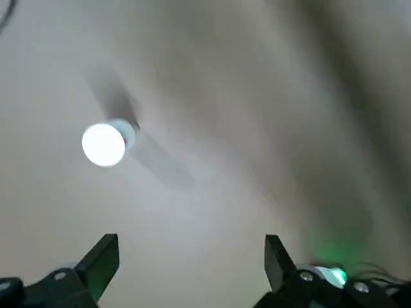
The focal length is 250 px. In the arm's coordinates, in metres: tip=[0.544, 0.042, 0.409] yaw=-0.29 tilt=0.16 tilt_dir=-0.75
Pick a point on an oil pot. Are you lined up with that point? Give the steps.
Oil pot: at (104, 144)
Spot straight below the gripper: (179, 144)
Error right in the picture ≈ -0.112 m
Error up in the picture ≈ 0.029 m
Picture right, in the arm's axes = (cos(yaw), sin(yaw)) = (cos(-0.29), sin(-0.29)) = (0.958, -0.286)
Picture up, in the arm's axes = (-sin(yaw), cos(yaw)) = (0.286, 0.958)
Move = error right · picture right + error up · picture up = -0.112 · (0.958, -0.286) + 0.029 · (0.286, 0.958) = (-0.099, 0.060) m
Target = tip + move = (0.544, 0.042) + (-0.099, 0.060) = (0.445, 0.102) m
Length of the move = √((-0.099)² + 0.060²) = 0.116 m
Lined up (within 0.02 m)? 0.116 ≥ 0.02, so no
